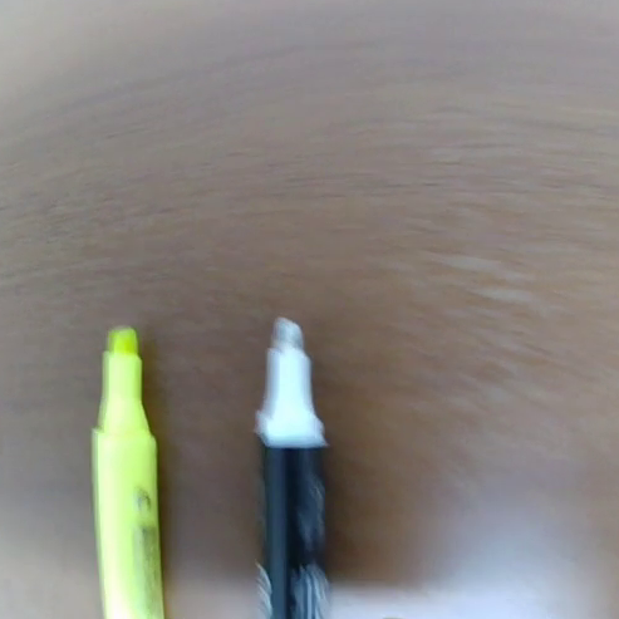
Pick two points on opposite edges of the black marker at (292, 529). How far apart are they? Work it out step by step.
True span ≈ 1.4 cm
Edge pixels: (264, 530), (324, 528)
Apparent span = sqrt((324 - 264)^2 + (530 - 528)^2) = 60 px
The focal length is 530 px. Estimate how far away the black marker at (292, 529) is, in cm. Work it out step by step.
Distance from the camera = focal length * true span / apparent span = 530 * 1.4 / 60 = 12.4 cm
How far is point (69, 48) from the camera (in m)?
0.138
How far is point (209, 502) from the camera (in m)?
0.129
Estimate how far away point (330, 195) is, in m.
0.130
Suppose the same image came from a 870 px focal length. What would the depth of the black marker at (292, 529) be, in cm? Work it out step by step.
Distance from the camera = focal length * true span / apparent span = 870 * 1.4 / 60 = 20.3 cm
